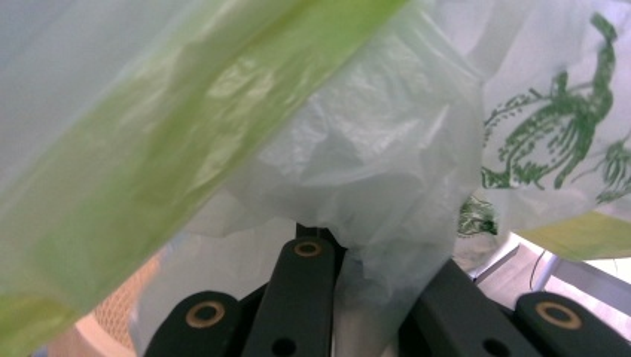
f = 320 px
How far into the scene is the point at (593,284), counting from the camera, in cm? approx. 158.4 cm
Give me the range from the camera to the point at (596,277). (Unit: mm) approx. 1574 mm
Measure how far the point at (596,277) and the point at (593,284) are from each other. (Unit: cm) approx. 4.1 cm
